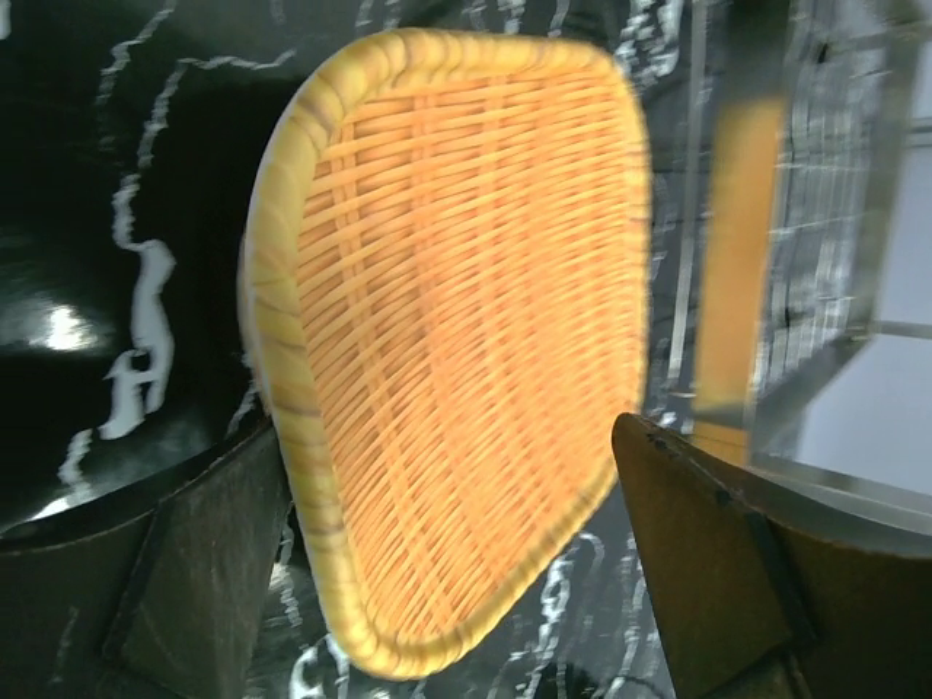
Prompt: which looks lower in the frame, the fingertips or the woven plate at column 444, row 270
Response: the fingertips

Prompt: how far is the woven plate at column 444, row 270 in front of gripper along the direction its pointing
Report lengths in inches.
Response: roughly 2.4 inches

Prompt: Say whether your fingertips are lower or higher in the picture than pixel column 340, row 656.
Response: higher

